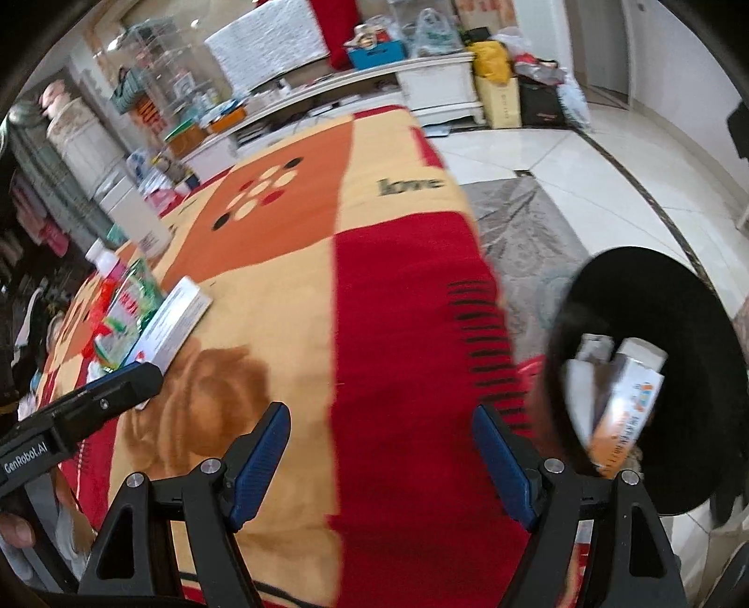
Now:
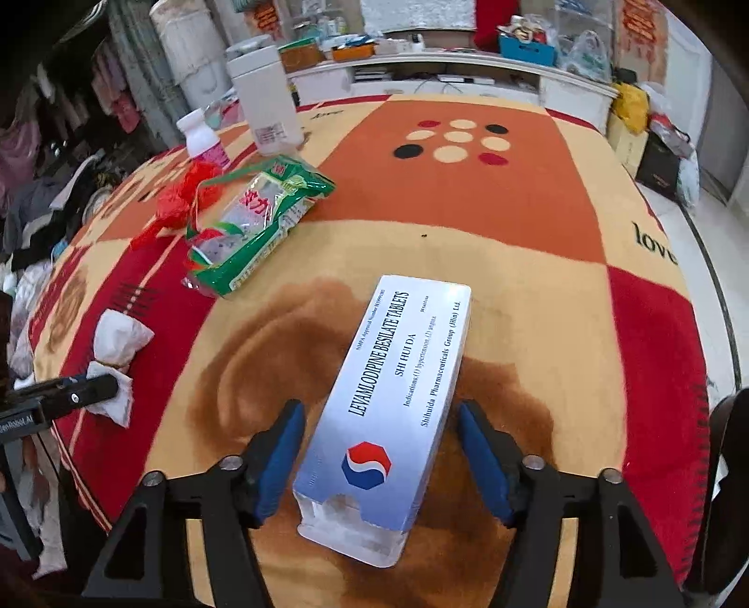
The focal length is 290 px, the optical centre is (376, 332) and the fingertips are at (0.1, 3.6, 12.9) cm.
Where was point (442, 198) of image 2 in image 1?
[230, 250]
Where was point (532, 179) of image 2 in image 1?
[295, 198]
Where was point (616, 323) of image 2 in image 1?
[335, 275]
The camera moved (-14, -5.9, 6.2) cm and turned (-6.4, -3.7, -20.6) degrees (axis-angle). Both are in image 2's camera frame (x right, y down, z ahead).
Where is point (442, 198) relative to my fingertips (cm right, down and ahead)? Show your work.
In image 1: (230, 250)
Lens distortion: too large to triangulate
Depth ≈ 19.6 cm
Right of the camera ≈ 4.9 cm
Down from the camera ≈ -10.1 cm
Offset = (right, down, depth) − fingertips = (4.9, -10.1, 19.6) − (0.1, 3.6, 12.9) = (4.8, -13.7, 6.7) cm
Between the fingers? no
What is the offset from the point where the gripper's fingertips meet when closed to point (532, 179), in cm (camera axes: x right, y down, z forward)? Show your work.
In image 1: (295, 198)
Lens distortion: too large to triangulate
Depth ≈ 19.2 cm
Right of the camera ≈ 13.1 cm
Down from the camera ≈ -12.9 cm
Offset = (right, down, depth) − fingertips = (13.1, -12.9, 19.2) − (0.1, 3.6, 12.9) = (13.0, -16.5, 6.3) cm
Between the fingers? no
